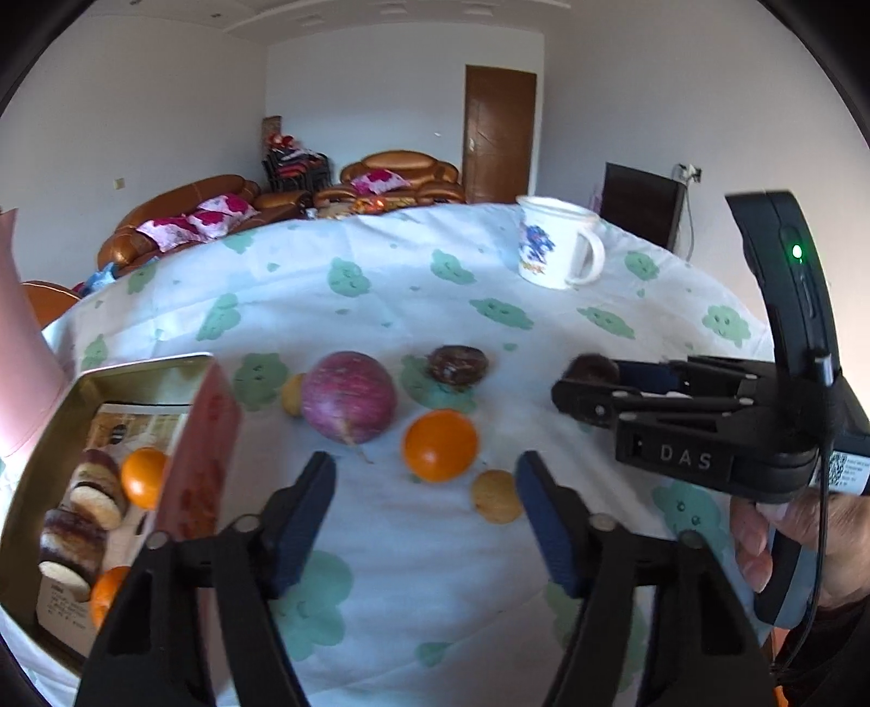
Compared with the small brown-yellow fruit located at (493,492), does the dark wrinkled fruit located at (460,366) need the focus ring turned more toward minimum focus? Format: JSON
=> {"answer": "no"}
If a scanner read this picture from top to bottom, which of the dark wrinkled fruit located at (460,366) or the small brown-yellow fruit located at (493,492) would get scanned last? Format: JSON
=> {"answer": "the small brown-yellow fruit"}
